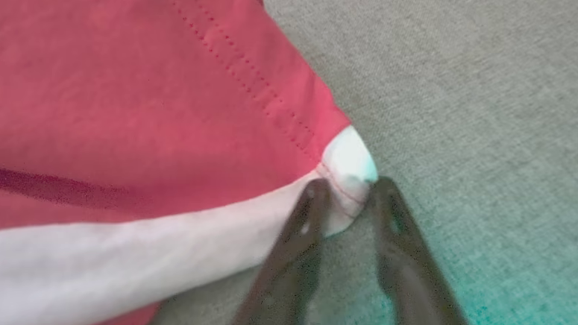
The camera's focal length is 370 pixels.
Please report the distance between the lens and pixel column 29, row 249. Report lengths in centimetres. Depth: 8.8cm.
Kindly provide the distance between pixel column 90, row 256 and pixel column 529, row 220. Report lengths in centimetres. Just about 10.9cm.
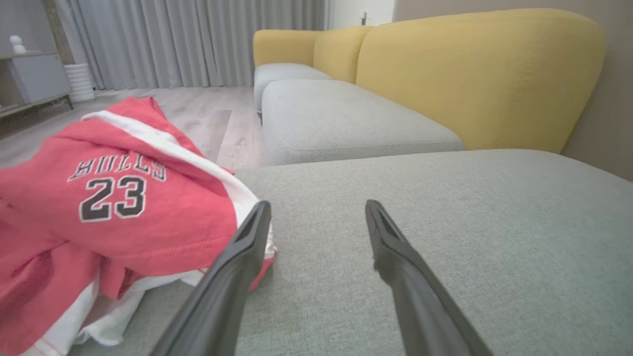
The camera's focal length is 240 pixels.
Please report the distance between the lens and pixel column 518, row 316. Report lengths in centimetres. Depth: 18.4cm.
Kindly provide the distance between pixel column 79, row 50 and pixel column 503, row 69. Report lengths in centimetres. Just about 404.5cm.
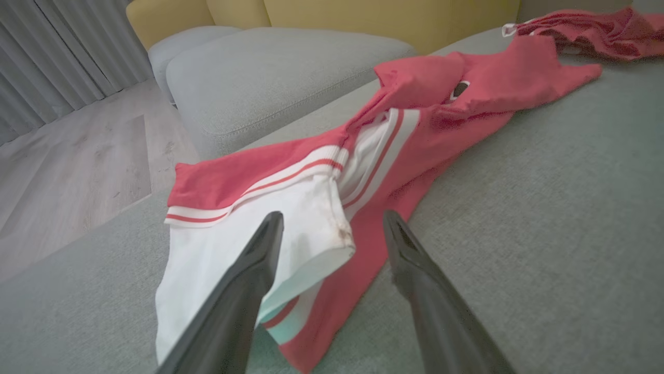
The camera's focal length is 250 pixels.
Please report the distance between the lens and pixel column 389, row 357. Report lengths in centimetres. Depth: 11.9cm.
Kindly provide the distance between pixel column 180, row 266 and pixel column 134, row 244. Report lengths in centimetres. Just about 9.3cm.
